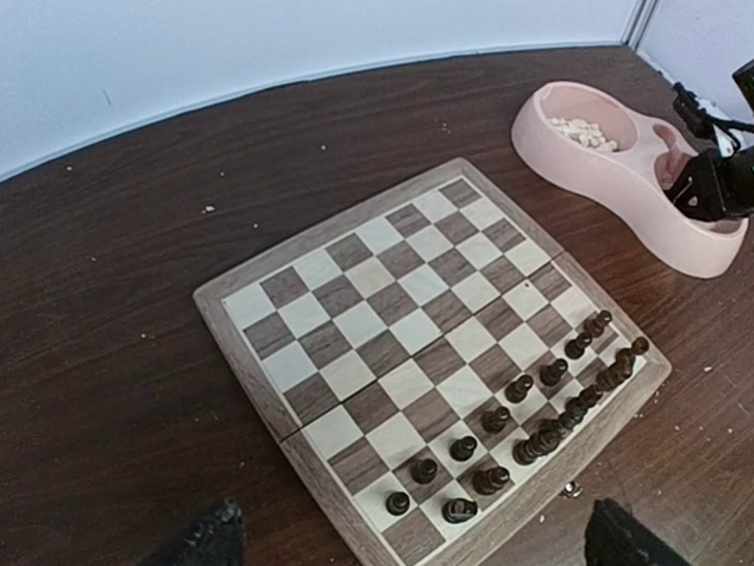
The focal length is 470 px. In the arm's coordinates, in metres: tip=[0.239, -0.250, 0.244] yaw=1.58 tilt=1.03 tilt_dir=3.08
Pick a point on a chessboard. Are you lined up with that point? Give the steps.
Chessboard: pixel (404, 344)
Spot straight below the gripper: (381, 555)
Offset right in the image ≈ 0.012 m
Offset up in the image ≈ 0.151 m
Image right, in the arm's axes = (cos(yaw), sin(yaw)) = (cos(1.58), sin(1.58)) = (-0.009, 1.000)
Image up, in the arm's axes = (-sin(yaw), cos(yaw)) = (-1.000, -0.009)
Move = offset right · image right + offset up · image up = 0.012 · (-0.009, 1.000) + 0.151 · (-1.000, -0.009) = (-0.151, 0.011) m
Target = tip + move = (0.239, -0.250) + (-0.151, 0.011) = (0.088, -0.239) m
Length of the move = √((-0.151)² + 0.011²) = 0.151 m
Lined up (within 0.02 m)? 0.151 ≥ 0.02, so no
